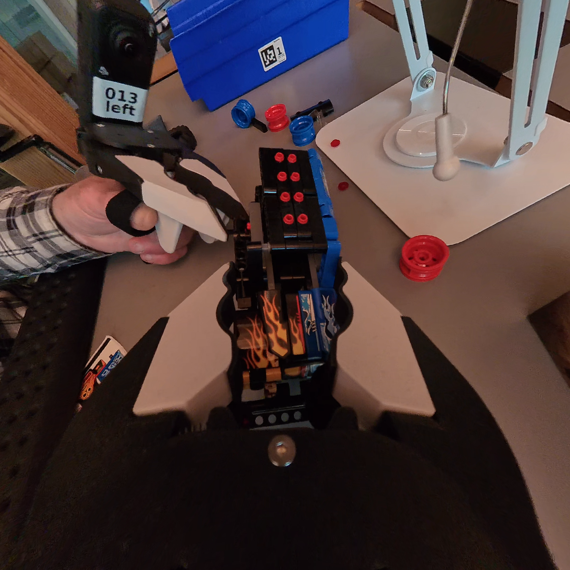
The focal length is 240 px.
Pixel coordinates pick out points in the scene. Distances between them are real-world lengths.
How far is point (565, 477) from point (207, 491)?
18.6 centimetres

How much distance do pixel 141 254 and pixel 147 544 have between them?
10.21 inches

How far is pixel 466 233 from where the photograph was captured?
191 mm

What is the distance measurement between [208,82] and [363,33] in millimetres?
268

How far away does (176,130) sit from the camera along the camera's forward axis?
0.39 meters

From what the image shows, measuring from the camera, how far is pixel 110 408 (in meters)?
0.06

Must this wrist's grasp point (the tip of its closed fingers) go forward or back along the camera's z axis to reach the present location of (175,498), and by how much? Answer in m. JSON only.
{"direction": "back", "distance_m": 0.110}

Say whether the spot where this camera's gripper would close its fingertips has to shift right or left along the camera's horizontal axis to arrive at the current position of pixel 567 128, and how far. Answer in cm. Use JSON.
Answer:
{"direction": "right", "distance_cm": 23.9}

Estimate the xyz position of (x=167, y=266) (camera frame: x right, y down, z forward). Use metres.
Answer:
(-0.140, -0.022, 0.285)

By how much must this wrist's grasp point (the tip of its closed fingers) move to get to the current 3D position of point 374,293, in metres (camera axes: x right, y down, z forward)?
(0.038, 0.019, -0.049)

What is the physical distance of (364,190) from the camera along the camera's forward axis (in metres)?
0.24

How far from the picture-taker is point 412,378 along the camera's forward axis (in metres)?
0.07

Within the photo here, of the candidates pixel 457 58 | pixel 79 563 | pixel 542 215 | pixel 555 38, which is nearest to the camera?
pixel 79 563

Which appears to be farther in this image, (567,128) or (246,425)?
(567,128)

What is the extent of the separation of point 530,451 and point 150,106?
2.550 ft

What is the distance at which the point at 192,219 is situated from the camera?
158 millimetres

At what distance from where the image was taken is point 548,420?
5.24 inches

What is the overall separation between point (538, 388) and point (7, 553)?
36.9 centimetres

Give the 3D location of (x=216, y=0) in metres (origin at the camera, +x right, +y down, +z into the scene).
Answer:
(-0.130, -0.542, 0.455)

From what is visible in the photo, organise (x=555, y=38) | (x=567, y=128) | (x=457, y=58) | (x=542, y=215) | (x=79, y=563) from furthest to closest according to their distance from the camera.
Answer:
(x=457, y=58) > (x=567, y=128) > (x=542, y=215) > (x=555, y=38) > (x=79, y=563)

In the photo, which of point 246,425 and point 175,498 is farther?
point 246,425

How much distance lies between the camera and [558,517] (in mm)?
117

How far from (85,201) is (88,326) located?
141 mm

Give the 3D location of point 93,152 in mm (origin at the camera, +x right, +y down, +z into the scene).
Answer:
(-133, -92, 166)

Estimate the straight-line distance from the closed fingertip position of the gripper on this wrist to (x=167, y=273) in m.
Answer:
0.19

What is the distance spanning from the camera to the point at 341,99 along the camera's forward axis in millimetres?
330

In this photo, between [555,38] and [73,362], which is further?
[73,362]
